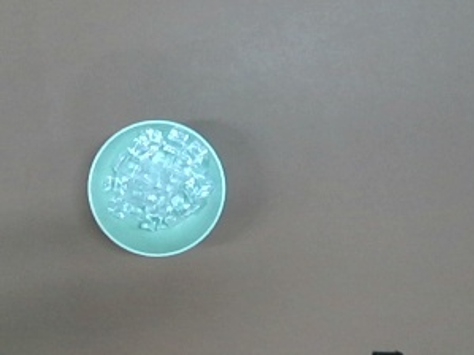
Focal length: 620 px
**Question:** Exceeds 20 centimeters in width: the bowl? Reply YES or NO.
**Answer:** NO

**Question:** The bowl — depth?
**Answer:** The depth is 61.7 centimeters.

